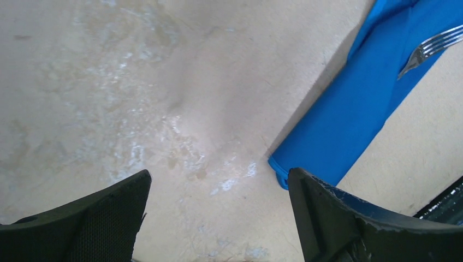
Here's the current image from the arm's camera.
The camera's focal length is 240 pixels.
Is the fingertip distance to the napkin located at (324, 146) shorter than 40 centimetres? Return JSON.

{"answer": true}

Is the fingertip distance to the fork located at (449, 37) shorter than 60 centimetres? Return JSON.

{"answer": true}

